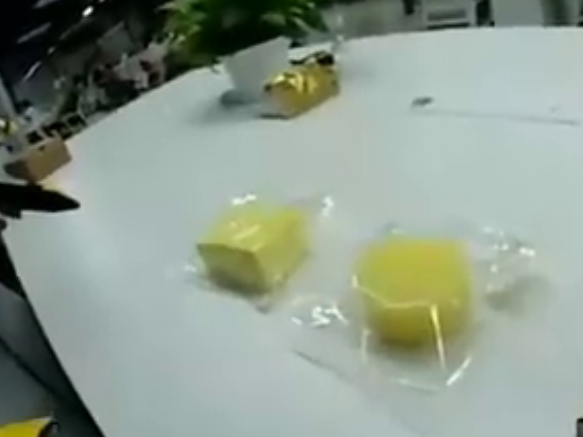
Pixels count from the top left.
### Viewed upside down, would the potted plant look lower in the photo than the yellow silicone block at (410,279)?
Yes.

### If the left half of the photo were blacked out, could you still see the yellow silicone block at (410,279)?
Yes.

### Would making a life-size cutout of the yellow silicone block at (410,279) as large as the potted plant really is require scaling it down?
No.

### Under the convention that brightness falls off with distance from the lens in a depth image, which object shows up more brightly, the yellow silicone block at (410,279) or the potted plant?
The yellow silicone block.

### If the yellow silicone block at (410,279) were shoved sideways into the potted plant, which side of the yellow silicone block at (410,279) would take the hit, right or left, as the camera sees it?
Left.

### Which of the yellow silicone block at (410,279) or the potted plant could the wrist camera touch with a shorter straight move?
The yellow silicone block.

